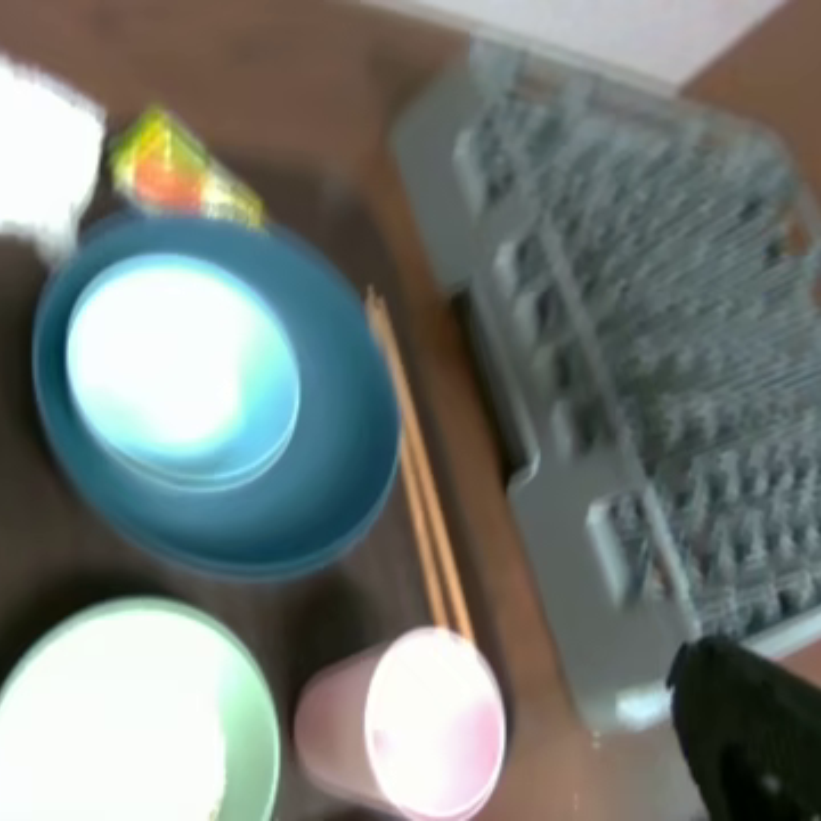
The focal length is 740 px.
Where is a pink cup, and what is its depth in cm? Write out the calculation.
Location: (402, 714)
Edges: (295, 724), (505, 724)
Apparent size = 505 - 295 = 210 px
Physical size ≈ 10.2 cm
Distance from the camera = focal length · physical size / apparent size = 740 · 10.2 / 210 = 35.9 cm
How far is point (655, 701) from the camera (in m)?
0.464
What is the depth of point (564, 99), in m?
0.621
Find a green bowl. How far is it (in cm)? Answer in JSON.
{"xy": [137, 680], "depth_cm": 32.5}
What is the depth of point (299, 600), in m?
0.401
